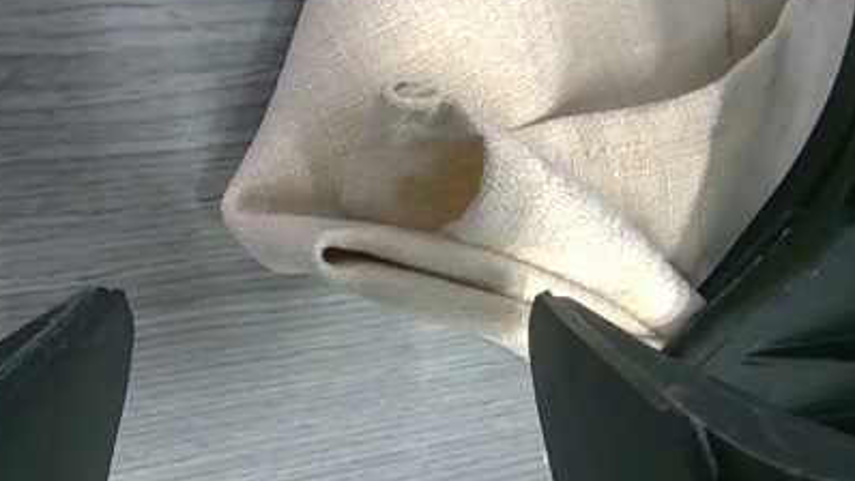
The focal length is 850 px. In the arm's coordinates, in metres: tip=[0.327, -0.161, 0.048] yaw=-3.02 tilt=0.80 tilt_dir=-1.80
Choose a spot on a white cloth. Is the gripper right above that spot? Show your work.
White cloth: at (557, 71)
Where the gripper would land: (275, 279)
Gap right in the picture ≈ 0.062 m
Gap up in the picture ≈ 0.044 m
Picture right, in the arm's axes = (cos(yaw), sin(yaw)) = (cos(-3.02), sin(-3.02)) = (-0.993, -0.121)
Picture up, in the arm's axes = (-sin(yaw), cos(yaw)) = (0.121, -0.993)
Move = gap right × picture right + gap up × picture up = 0.062 × (-0.993, -0.121) + 0.044 × (0.121, -0.993) = (-0.056, -0.051) m
Target = tip + move = (0.327, -0.161) + (-0.056, -0.051) = (0.271, -0.212) m
Distance to move = √((-0.056)² + (-0.051)²) = 0.076 m
Lined up (within 0.02 m)? 0.076 ≥ 0.02, so no
